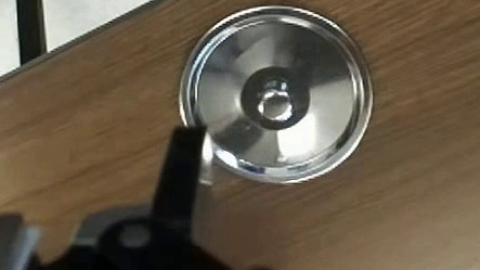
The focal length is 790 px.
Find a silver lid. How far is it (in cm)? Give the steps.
Pixel: (277, 84)
Edge pixels: (219, 23), (338, 164)
Apparent size = √((338 − 219)² + (164 − 23)²) = 185 px
Real size ≈ 9.7 cm
Distance from the camera = focal length × real size / apparent size = 790 × 9.7 / 185 = 41.4 cm
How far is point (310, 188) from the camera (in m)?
0.43
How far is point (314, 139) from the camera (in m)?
0.42
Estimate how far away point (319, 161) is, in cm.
42.0
